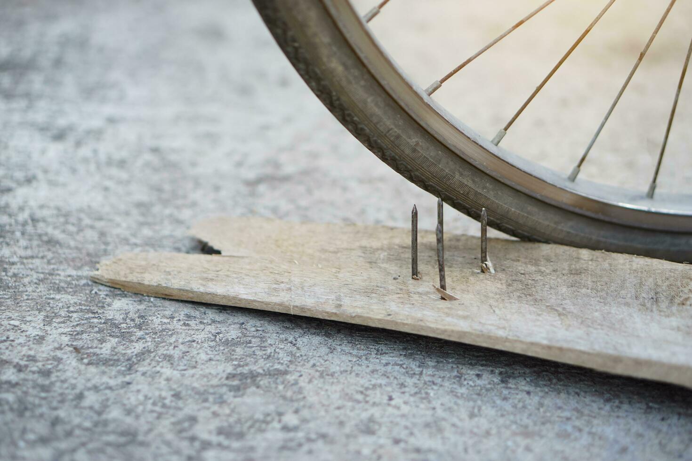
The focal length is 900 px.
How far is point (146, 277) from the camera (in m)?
0.58
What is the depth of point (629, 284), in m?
0.54
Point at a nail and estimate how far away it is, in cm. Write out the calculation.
Location: (414, 243)
Endpoints: (414, 204), (414, 278)
Size in the image = 278 - 204 = 74 px
Actual size ~ 4.6 cm
Depth = focal length * actual size / size in the image = 900 * 4.6 / 74 = 55.9 cm
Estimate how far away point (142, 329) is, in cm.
54.8
